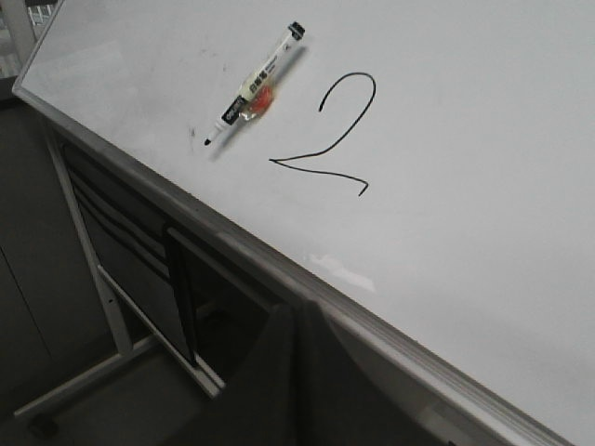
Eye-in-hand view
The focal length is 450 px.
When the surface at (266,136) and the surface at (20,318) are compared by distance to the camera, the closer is the surface at (266,136).
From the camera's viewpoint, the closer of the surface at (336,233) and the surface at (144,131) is the surface at (336,233).
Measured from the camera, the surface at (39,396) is 123.8 centimeters away.
